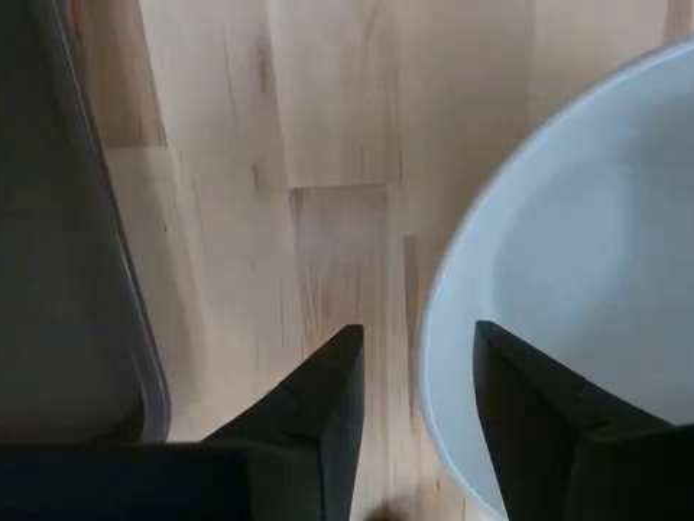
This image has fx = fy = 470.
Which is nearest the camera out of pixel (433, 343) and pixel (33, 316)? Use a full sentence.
In the comparison between pixel (433, 343) and pixel (33, 316), the closer to the camera is pixel (433, 343).
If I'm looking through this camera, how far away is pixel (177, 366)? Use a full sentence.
From the viewpoint of this photo, pixel (177, 366) is 0.202 m away.
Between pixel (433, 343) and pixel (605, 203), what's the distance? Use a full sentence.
The direct distance between pixel (433, 343) and pixel (605, 203) works out to 0.092 m.
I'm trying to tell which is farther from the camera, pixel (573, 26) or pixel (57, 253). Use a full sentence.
Measured from the camera, the farther of pixel (573, 26) and pixel (57, 253) is pixel (57, 253).
